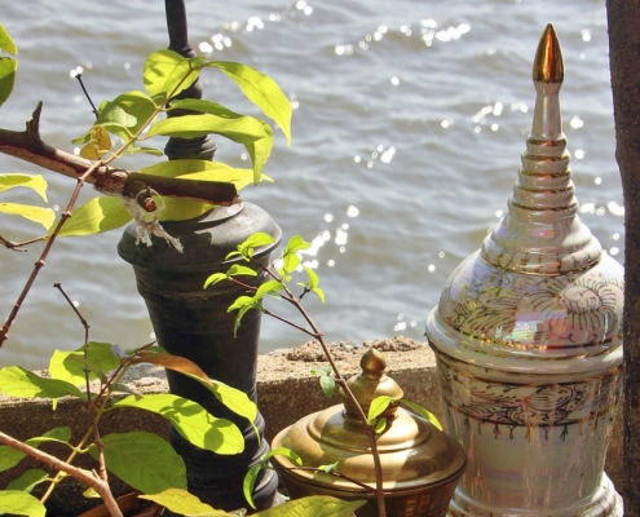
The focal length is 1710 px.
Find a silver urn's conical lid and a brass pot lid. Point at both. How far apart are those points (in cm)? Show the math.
Silver urn's conical lid: at (535, 265), depth ~ 83.4 cm
Brass pot lid: at (352, 446), depth ~ 80.7 cm
Offset across the image ~ 12.4 cm
Depth offset = 83.4 - 80.7 = 2.7 cm
Total distance = sqrt(offset across the image**2 + depth offset**2) = sqrt(12.4**2 + 2.7**2) = 12.7 cm
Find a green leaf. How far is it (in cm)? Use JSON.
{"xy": [192, 422], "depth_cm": 72.5}
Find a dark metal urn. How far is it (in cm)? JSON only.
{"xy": [208, 335], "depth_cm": 89.5}
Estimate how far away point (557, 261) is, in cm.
83.4
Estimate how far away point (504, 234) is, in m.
0.851
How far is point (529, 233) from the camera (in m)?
0.842
